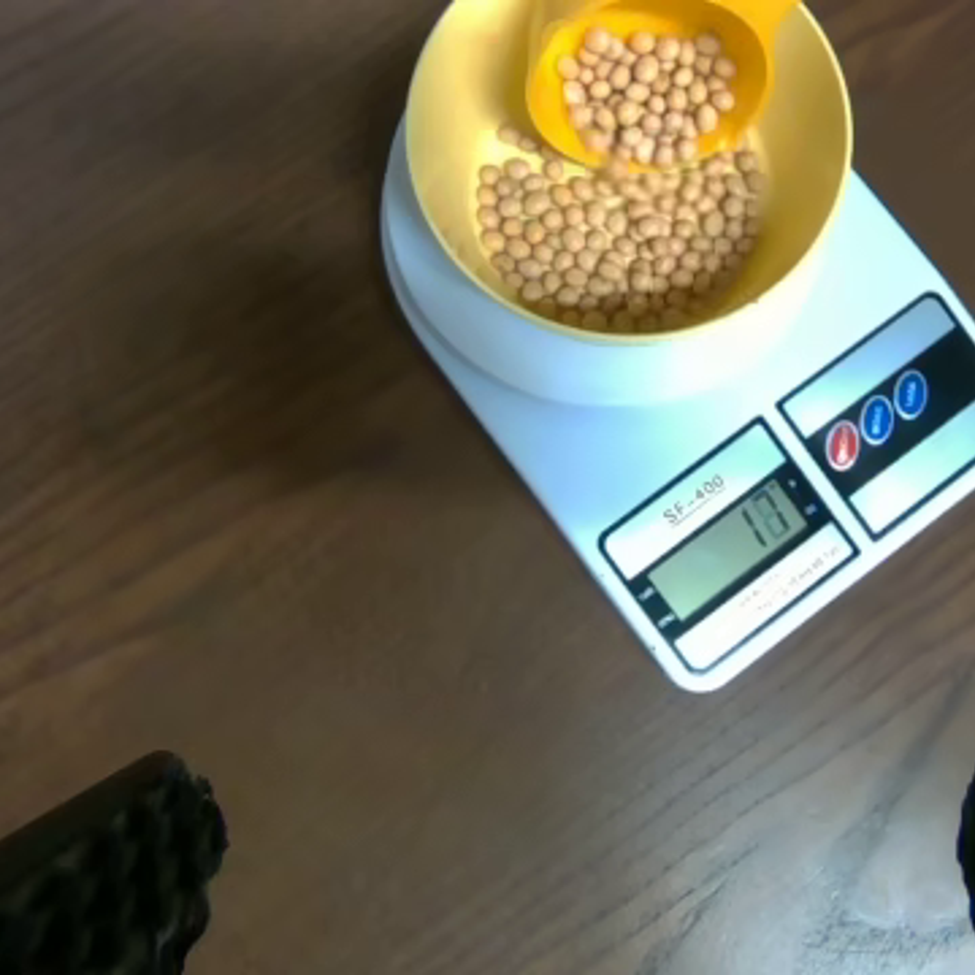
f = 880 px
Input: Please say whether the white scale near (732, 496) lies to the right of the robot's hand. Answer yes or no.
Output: yes
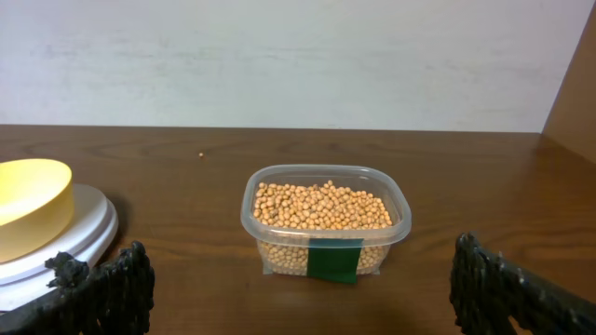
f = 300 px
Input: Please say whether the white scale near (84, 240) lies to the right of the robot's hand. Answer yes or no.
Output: no
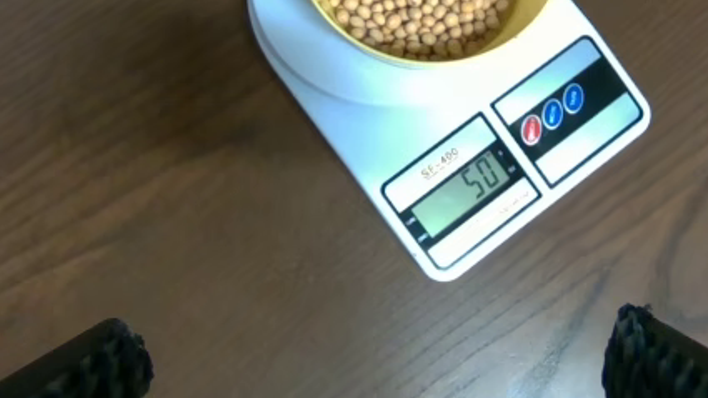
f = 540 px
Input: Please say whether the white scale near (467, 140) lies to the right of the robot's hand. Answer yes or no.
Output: yes
